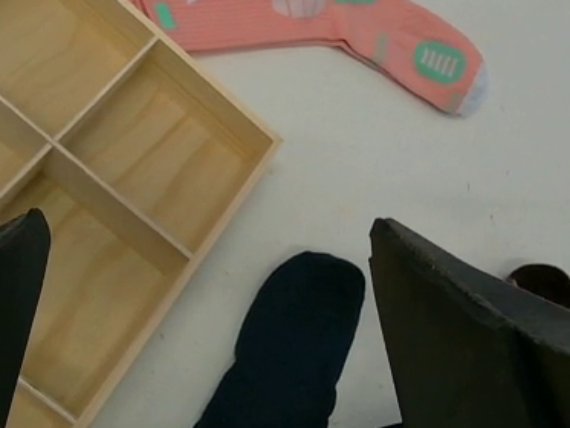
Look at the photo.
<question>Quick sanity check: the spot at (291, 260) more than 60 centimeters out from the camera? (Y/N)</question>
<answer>N.</answer>
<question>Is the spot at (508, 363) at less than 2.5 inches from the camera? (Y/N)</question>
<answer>N.</answer>
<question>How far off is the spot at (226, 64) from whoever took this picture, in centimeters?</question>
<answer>47.2</answer>
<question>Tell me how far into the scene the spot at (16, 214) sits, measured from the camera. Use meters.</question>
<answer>0.353</answer>
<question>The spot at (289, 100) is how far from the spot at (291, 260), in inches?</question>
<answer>5.6</answer>
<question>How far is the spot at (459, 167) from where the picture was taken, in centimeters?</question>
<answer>57.9</answer>
